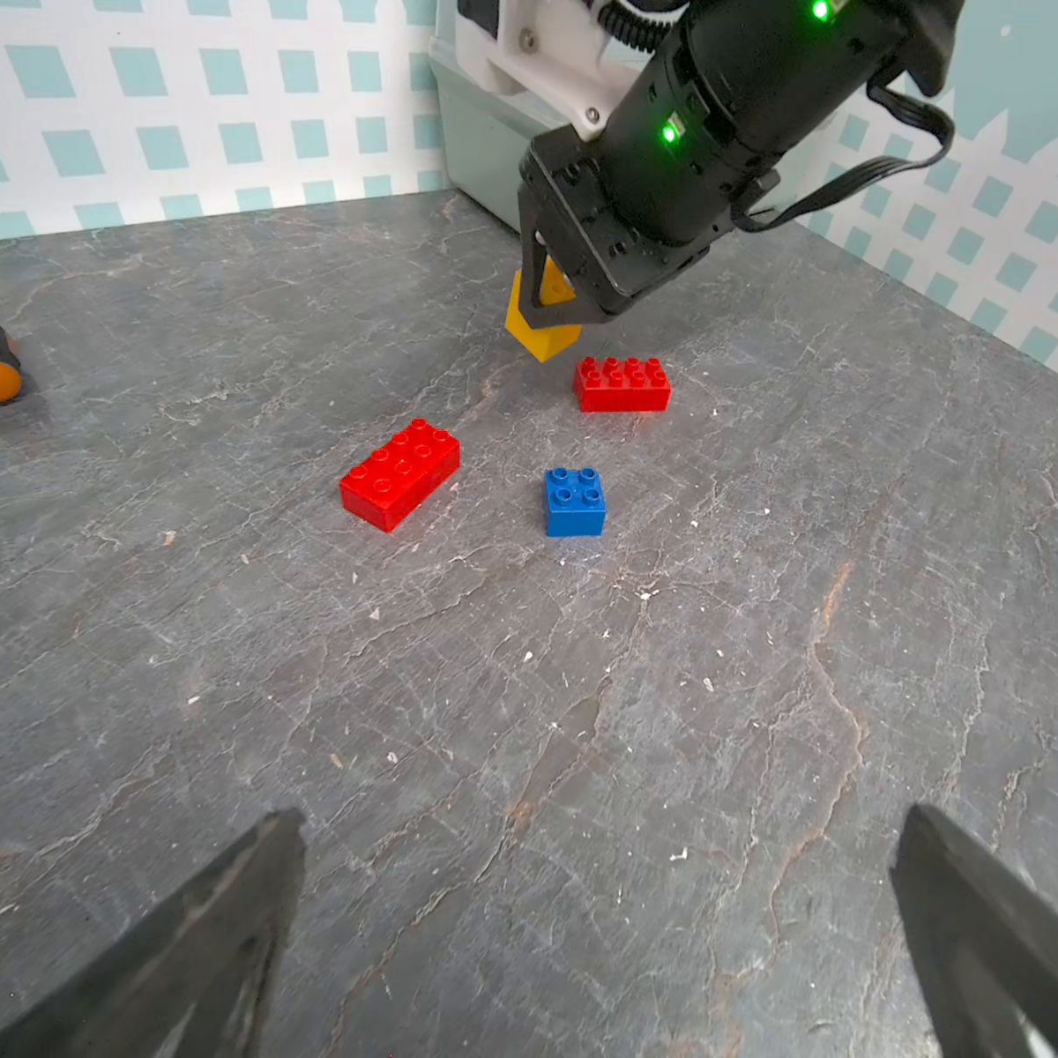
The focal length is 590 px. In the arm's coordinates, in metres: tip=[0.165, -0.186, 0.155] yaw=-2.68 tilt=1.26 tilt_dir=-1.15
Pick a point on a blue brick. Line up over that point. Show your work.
Blue brick: pixel (573, 502)
Where the gripper would land: (537, 1007)
Gap right in the image ≈ 0.005 m
Gap up in the image ≈ 0.205 m
Image right, in the arm's axes = (cos(yaw), sin(yaw)) = (cos(-2.68), sin(-2.68)) = (-0.895, -0.445)
Image up, in the arm's axes = (-sin(yaw), cos(yaw)) = (0.445, -0.895)
Move = gap right * image right + gap up * image up = 0.005 * (-0.895, -0.445) + 0.205 * (0.445, -0.895) = (0.087, -0.186) m
Target = tip + move = (0.165, -0.186) + (0.087, -0.186) = (0.252, -0.372) m
Distance to move = sqrt(0.087^2 + (-0.186)^2) = 0.205 m
Already lined up (within 0.02 m)? 0.205 >= 0.02, so no
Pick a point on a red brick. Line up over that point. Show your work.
Red brick: pixel (623, 385)
Where the gripper would land: (537, 1007)
Gap right in the image ≈ 0.037 m
Gap up in the image ≈ 0.317 m
Image right, in the arm's axes = (cos(yaw), sin(yaw)) = (cos(-2.68), sin(-2.68)) = (-0.895, -0.445)
Image up, in the arm's axes = (-sin(yaw), cos(yaw)) = (0.445, -0.895)
Move = gap right * image right + gap up * image up = 0.037 * (-0.895, -0.445) + 0.317 * (0.445, -0.895) = (0.108, -0.300) m
Target = tip + move = (0.165, -0.186) + (0.108, -0.300) = (0.273, -0.486) m
Distance to move = sqrt(0.108^2 + (-0.300)^2) = 0.319 m
Already lined up (within 0.02 m)? 0.319 >= 0.02, so no
